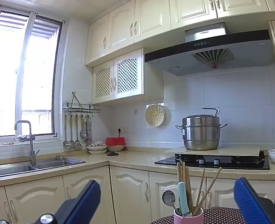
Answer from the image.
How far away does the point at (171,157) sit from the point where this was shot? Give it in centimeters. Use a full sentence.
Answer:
The camera is separated from the point at (171,157) by 135.9 centimeters.
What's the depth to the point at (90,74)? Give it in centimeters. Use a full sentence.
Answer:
The z-distance from the camera to the point at (90,74) is 199.3 centimeters.
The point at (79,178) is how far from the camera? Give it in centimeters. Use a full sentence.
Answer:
In this image, the depth of the point at (79,178) is roughly 116.1 centimeters.
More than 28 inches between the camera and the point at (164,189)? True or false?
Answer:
True.
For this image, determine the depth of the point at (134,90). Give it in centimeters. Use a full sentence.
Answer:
The distance from the camera to the point at (134,90) is 159.3 centimeters.
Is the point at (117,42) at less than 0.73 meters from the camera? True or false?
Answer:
False.
